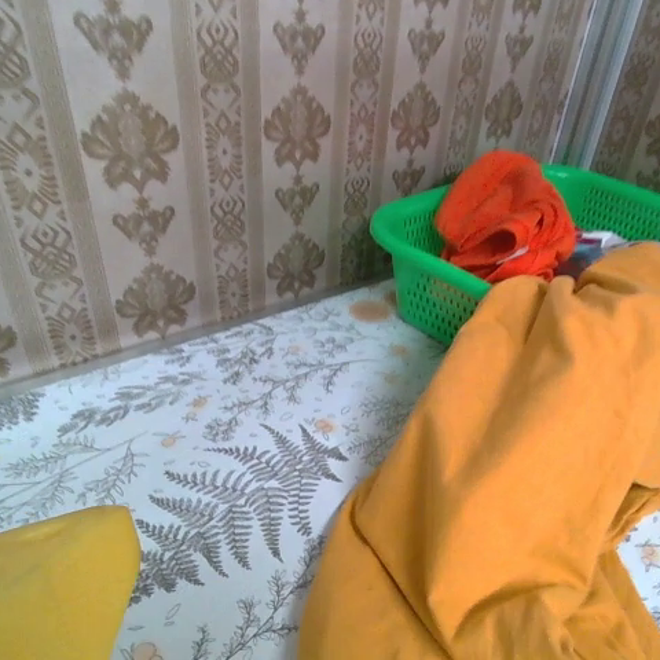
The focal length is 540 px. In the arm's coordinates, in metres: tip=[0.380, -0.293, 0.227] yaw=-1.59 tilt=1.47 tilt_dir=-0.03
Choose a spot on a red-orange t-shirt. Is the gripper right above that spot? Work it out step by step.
Red-orange t-shirt: at (503, 215)
Where the gripper would land: below the picture
Gap right in the picture ≈ 0.108 m
Gap up in the picture ≈ 0.418 m
Picture right, in the arm's axes = (cos(yaw), sin(yaw)) = (cos(-1.59), sin(-1.59)) = (-0.019, -1.000)
Picture up, in the arm's axes = (-sin(yaw), cos(yaw)) = (1.000, -0.019)
Move = gap right · picture right + gap up · picture up = 0.108 · (-0.019, -1.000) + 0.418 · (1.000, -0.019) = (0.416, -0.116) m
Goal = tip + move = (0.380, -0.293) + (0.416, -0.116) = (0.796, -0.409) m
Length of the move = √(0.416² + (-0.116)²) = 0.432 m
Lined up (within 0.02 m)? 0.432 ≥ 0.02, so no
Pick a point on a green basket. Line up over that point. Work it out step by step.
Green basket: at (415, 261)
Where the gripper would land: below the picture
Gap right in the picture ≈ 0.026 m
Gap up in the picture ≈ 0.339 m
Picture right, in the arm's axes = (cos(yaw), sin(yaw)) = (cos(-1.59), sin(-1.59)) = (-0.019, -1.000)
Picture up, in the arm's axes = (-sin(yaw), cos(yaw)) = (1.000, -0.019)
Move = gap right · picture right + gap up · picture up = 0.026 · (-0.019, -1.000) + 0.339 · (1.000, -0.019) = (0.339, -0.032) m
Goal = tip + move = (0.380, -0.293) + (0.339, -0.032) = (0.719, -0.325) m
Length of the move = √(0.339² + (-0.032)²) = 0.341 m
Lined up to begin with (within 0.02 m)? 0.341 ≥ 0.02, so no
